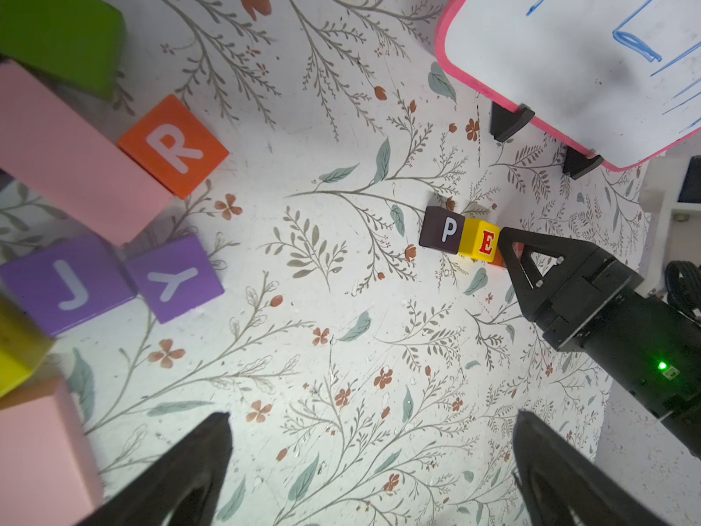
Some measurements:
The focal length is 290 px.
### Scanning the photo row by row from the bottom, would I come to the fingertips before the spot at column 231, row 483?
No.

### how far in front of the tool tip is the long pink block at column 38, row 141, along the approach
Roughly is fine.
Roughly 50 mm.

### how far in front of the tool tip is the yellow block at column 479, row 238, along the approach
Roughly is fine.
Roughly 159 mm.

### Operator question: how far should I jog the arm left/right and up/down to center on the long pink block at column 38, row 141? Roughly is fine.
The offset is 123 mm to the left and 77 mm up.

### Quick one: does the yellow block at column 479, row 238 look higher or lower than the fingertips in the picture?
The yellow block at column 479, row 238 is higher in the picture.

